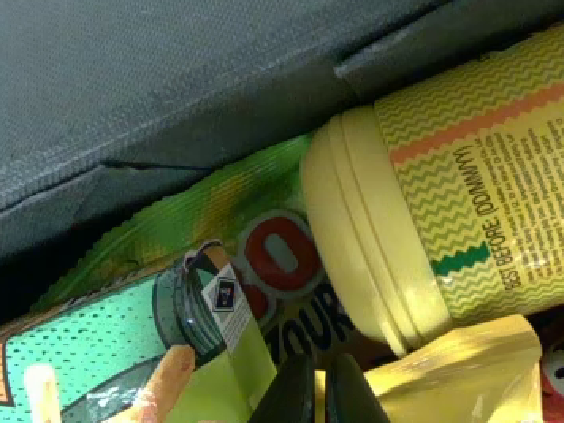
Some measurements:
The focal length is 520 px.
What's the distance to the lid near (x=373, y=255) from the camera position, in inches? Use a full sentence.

The z-distance from the camera to the lid near (x=373, y=255) is 3.7 inches.

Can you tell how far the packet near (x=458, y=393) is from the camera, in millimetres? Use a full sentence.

The packet near (x=458, y=393) sits 97 millimetres from the camera.

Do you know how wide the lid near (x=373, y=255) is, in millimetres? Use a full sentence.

From the image, the width of the lid near (x=373, y=255) is estimated at 19 millimetres.

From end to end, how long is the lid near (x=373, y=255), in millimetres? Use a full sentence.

Measured along its longest side, the lid near (x=373, y=255) is about 47 millimetres.

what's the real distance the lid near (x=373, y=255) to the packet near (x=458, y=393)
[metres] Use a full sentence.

The straight-line distance between the lid near (x=373, y=255) and the packet near (x=458, y=393) is 0.031 metres.

